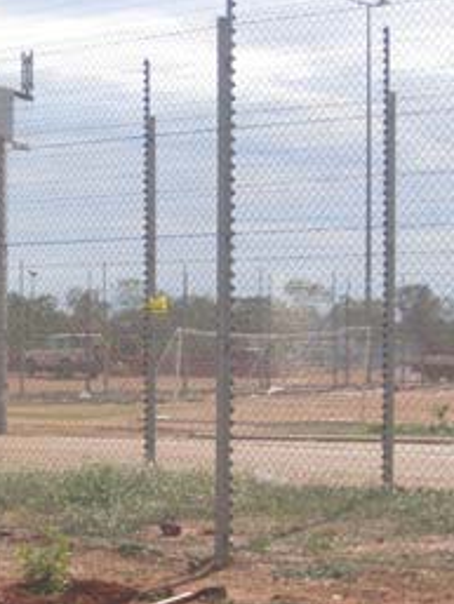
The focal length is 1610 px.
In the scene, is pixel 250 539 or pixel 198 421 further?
pixel 198 421

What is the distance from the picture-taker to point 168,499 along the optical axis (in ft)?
42.0

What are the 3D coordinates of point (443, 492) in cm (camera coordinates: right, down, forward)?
(177, 156, 1315)

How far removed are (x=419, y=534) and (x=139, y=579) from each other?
2353mm

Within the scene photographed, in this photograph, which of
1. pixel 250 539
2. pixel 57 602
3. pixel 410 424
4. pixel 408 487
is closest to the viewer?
pixel 57 602

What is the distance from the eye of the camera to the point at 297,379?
25.1m

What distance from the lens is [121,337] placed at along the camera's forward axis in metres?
22.0

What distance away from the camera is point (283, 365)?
2557cm

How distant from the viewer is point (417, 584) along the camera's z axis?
962 cm

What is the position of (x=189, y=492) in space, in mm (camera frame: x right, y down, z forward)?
(-306, 1554, 13072)

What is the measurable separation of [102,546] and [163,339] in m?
16.7

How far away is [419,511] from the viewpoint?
40.0ft

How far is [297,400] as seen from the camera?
2366 centimetres

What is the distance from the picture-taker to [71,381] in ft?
101

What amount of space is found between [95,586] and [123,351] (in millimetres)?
14508

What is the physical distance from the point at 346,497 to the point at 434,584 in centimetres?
334

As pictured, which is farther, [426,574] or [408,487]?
[408,487]

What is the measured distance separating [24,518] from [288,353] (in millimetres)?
13056

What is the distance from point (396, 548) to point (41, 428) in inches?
471

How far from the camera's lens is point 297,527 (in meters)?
11.7

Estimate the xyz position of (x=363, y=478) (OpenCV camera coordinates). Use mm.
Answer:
(1253, 1620, 14770)

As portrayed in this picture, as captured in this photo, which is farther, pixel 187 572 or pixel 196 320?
pixel 196 320

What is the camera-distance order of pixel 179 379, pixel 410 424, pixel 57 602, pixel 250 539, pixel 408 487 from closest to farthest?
pixel 57 602, pixel 250 539, pixel 408 487, pixel 410 424, pixel 179 379
